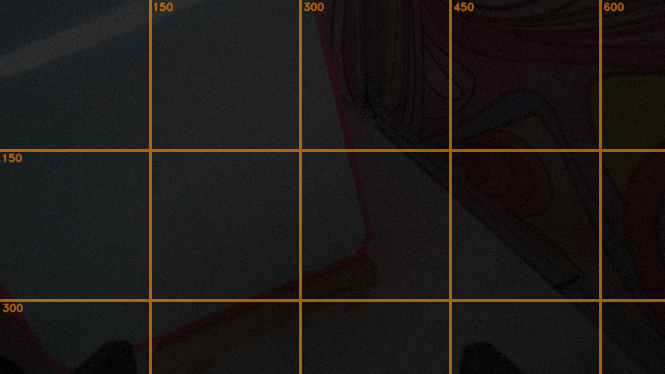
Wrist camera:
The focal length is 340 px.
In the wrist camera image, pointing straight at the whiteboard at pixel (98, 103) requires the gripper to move up.
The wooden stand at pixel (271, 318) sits 0.20 metres from the gripper's fingertips.
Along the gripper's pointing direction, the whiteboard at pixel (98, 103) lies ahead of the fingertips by 0.16 metres.
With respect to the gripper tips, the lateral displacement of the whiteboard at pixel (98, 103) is 0.15 metres left.
